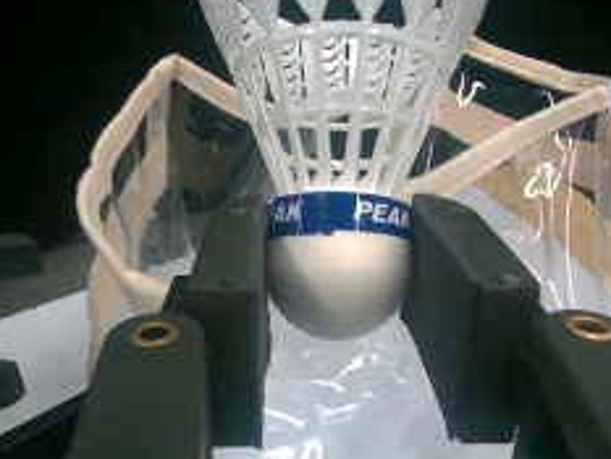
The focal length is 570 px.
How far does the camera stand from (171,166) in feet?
0.92

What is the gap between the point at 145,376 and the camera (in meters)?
0.06

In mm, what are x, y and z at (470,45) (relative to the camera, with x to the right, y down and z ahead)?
(98, -109, 344)

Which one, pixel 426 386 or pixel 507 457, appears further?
pixel 426 386

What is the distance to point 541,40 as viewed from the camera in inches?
56.12

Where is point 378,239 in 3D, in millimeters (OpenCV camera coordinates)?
(13, 2, 100)

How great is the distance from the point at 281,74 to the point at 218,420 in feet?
0.19

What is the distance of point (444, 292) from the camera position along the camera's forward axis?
8.8cm

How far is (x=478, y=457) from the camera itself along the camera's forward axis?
1.025 feet

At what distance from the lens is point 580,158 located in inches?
12.83

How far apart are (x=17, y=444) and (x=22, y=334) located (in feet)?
1.16

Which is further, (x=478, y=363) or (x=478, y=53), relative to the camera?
(x=478, y=53)

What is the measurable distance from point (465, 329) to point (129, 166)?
0.18 meters

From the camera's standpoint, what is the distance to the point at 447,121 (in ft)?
1.17

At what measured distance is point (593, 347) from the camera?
2.76 inches

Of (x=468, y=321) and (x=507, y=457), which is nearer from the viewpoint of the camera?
(x=468, y=321)

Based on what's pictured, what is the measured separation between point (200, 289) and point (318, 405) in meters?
0.28
